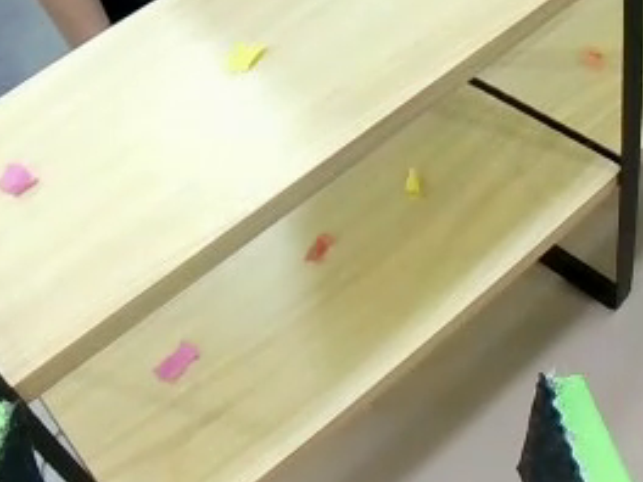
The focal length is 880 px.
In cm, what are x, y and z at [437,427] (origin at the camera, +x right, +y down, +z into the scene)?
(9.0, 14.4, 66.9)

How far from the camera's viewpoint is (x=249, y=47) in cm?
45.9

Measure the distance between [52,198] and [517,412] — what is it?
1.340ft

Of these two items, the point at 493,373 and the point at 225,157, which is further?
the point at 493,373

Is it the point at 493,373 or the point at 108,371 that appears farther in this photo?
the point at 493,373

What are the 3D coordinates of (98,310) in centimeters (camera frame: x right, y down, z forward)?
(-9.2, 2.9, 35.8)

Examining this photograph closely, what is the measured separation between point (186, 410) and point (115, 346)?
0.078m

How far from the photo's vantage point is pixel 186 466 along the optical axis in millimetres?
509

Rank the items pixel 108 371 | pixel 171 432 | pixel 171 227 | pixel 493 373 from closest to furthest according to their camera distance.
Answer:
pixel 171 227 < pixel 171 432 < pixel 108 371 < pixel 493 373

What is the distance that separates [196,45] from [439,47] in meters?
0.135

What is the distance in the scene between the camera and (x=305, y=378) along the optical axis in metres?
0.533

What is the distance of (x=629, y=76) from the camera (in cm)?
52.5

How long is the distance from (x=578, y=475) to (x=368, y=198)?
50.9 cm

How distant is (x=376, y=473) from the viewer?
65.4 cm

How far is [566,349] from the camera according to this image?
27.16 inches

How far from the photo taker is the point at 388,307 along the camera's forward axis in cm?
55.5

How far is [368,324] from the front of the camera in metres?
0.549

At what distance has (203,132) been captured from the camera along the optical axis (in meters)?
0.420

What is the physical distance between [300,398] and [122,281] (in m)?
0.189

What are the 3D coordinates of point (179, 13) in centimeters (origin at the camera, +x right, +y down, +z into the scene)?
(-8.2, -13.1, 49.4)

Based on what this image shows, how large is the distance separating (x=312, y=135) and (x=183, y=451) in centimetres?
22.3

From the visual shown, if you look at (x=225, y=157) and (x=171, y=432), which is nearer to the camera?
(x=225, y=157)

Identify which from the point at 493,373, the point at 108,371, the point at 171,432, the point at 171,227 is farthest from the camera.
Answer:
the point at 493,373
